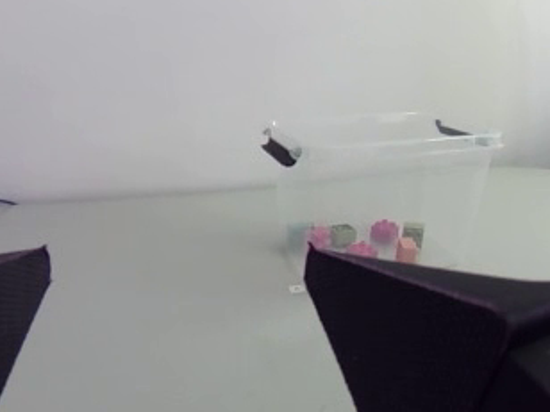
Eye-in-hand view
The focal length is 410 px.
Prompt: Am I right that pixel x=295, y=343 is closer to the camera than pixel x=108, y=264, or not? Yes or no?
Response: yes

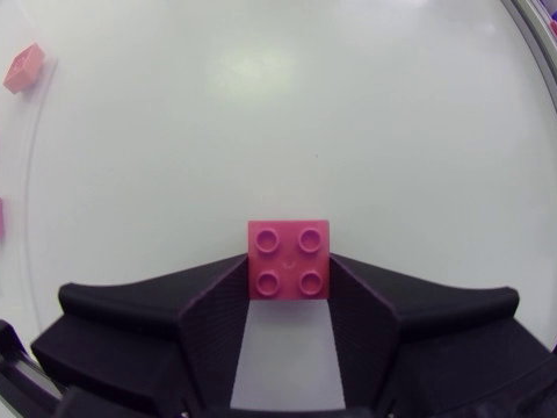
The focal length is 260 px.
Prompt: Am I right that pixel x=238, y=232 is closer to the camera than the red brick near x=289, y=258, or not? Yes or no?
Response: no

